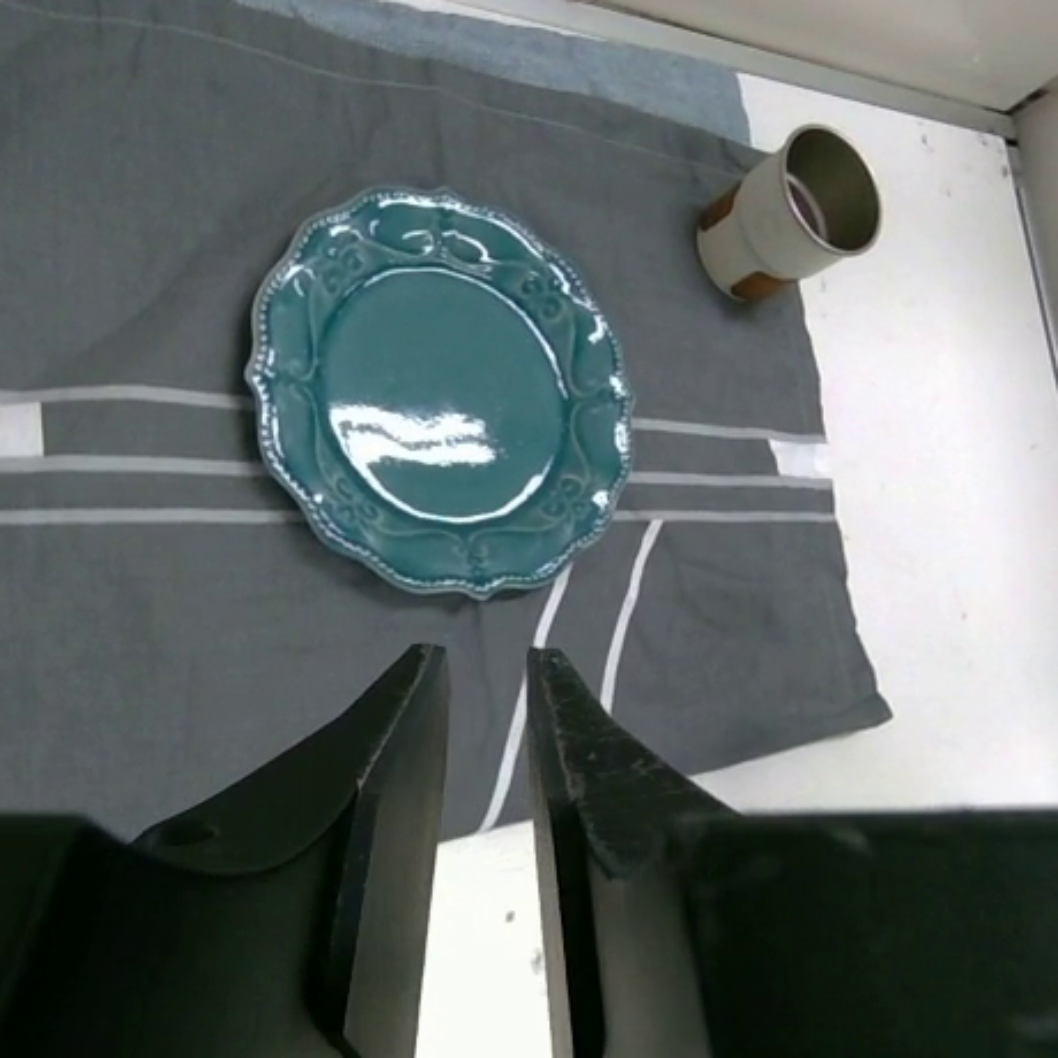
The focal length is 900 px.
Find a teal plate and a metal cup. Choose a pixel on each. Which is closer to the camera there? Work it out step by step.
Teal plate: at (435, 369), depth ≈ 44.8 cm
Metal cup: at (803, 208), depth ≈ 53.8 cm
Compare the depths: 44.8 < 53.8
Closer: teal plate
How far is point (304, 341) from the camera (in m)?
0.41
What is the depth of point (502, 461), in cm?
45.8
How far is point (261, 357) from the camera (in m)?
0.39
